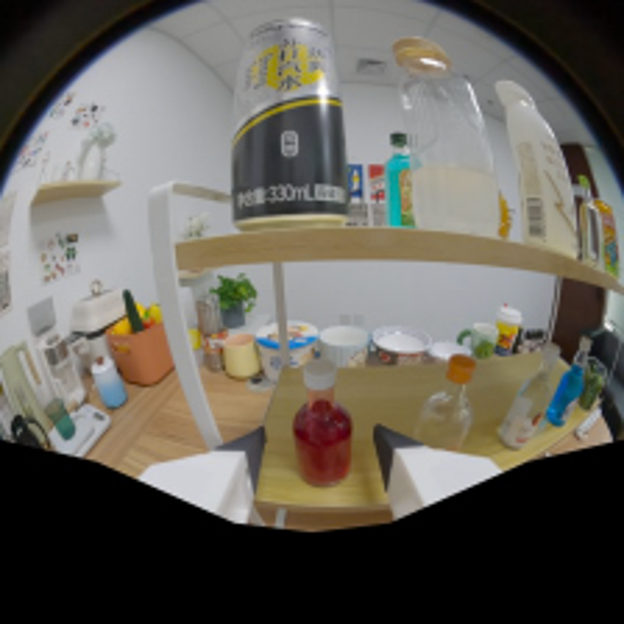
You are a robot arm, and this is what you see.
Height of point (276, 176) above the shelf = 19.0 centimeters
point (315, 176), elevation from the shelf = 19.0 centimeters
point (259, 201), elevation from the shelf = 18.1 centimeters
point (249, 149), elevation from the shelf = 20.4 centimeters
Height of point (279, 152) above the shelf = 20.0 centimeters
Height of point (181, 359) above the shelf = 12.1 centimeters
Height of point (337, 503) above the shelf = 0.0 centimeters
